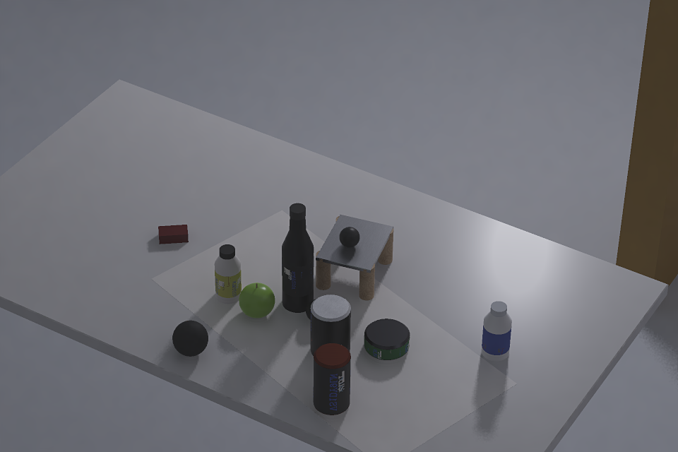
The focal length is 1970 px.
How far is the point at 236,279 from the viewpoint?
12.276ft

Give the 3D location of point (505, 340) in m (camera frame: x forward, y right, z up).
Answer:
(3.629, 0.306, -0.211)

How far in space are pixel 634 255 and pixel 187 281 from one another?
143.6cm

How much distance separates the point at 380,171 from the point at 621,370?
3.171 ft

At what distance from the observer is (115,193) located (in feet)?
13.244

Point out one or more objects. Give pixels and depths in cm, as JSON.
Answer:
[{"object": "can", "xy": [386, 339], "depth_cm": 364.7}, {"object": "bottle", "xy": [227, 275], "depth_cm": 372.8}]

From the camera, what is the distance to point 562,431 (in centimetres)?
352.7

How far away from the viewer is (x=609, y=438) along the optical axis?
4.575 meters

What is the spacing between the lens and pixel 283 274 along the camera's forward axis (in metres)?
3.715

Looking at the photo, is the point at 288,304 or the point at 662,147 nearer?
the point at 288,304

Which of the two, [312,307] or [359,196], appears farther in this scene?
[359,196]

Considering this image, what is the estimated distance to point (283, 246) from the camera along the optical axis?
3681mm

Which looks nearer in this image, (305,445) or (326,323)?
(326,323)

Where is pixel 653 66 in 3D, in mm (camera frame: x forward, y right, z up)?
(4493, 718, 363)

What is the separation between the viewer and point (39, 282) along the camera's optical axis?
3816mm

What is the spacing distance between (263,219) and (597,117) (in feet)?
6.054

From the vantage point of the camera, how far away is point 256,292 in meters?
3.704

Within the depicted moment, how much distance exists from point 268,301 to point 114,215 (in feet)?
1.478
